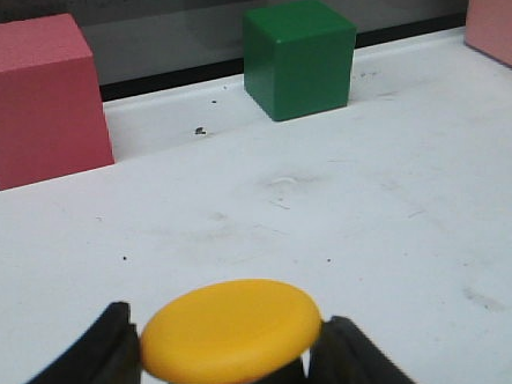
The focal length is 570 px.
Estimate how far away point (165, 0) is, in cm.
33.4
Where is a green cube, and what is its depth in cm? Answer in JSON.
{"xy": [299, 43], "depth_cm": 30.4}
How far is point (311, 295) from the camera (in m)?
0.223
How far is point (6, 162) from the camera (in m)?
0.277
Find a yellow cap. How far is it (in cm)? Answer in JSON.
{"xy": [225, 334], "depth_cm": 10.7}
